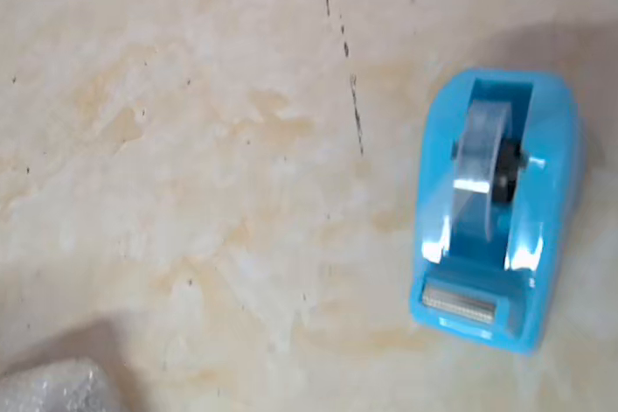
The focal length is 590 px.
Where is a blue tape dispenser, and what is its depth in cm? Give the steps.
Location: (504, 126)
Endpoints: (484, 342), (511, 72)
Size in pixels = √((511 - 484)² + (342 - 72)²) = 271 px
Actual size ≈ 9.5 cm
Distance = focal length · actual size / size in pixels = 590 · 9.5 / 271 = 20.7 cm
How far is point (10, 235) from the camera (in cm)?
43.4
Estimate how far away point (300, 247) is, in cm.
30.1
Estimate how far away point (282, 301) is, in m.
0.299
